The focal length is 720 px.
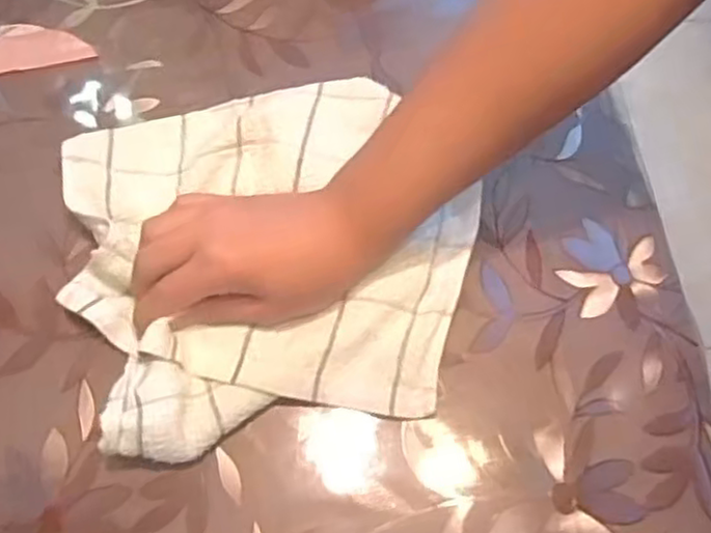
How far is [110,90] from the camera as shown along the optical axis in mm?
553

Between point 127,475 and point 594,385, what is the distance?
0.300 meters

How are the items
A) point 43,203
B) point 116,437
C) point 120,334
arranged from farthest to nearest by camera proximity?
point 43,203
point 120,334
point 116,437

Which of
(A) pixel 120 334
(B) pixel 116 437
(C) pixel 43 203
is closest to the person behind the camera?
(B) pixel 116 437

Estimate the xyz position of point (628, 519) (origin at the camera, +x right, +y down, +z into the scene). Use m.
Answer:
(0.163, 0.151, 0.429)

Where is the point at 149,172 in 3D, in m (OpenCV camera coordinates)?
(-0.148, -0.067, 0.511)

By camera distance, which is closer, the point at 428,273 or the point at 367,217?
the point at 367,217

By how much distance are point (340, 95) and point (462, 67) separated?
0.154 m

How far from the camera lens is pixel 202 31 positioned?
58.4 cm

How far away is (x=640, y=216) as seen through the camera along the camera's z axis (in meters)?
0.523

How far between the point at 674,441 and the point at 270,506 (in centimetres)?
25.4

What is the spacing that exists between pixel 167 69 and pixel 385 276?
25.3cm

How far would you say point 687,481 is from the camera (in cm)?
44.3

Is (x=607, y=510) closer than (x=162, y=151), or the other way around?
(x=607, y=510)

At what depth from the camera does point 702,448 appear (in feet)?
1.484

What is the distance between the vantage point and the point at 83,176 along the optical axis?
49.8cm

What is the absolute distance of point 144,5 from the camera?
1.970 ft

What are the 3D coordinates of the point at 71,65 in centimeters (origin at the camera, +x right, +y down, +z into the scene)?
(-22.6, -15.9, 56.5)

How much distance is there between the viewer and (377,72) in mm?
585

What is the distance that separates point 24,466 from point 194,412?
10.8cm

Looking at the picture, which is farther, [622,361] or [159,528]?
[622,361]

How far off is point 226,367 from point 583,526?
0.237 meters

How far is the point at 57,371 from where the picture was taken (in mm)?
456
